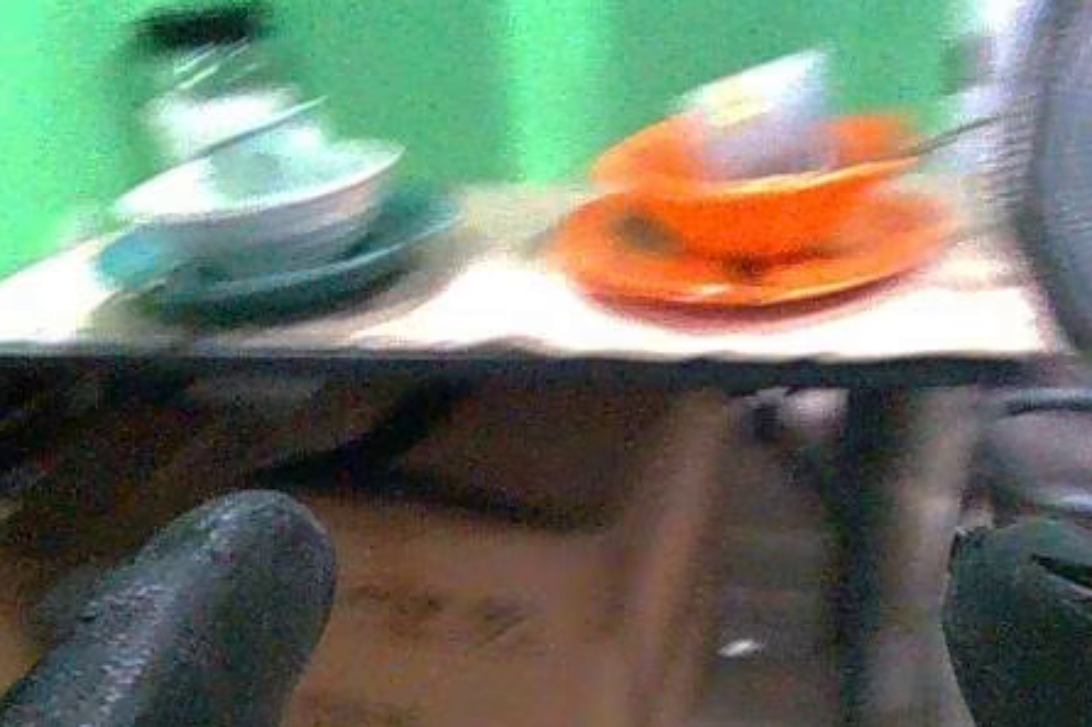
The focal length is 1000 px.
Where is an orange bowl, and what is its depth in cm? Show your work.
Position in the image: (782, 216)
Endpoints: (618, 189), (875, 186)
Size in pixels = √((875 - 618)² + (189 - 186)²) = 257 px
True size ≈ 13.5 cm
Distance = focal length · true size / size in pixels = 1000 · 13.5 / 257 = 52.5 cm
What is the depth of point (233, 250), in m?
0.543
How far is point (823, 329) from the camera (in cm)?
47.6
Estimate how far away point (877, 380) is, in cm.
45.3
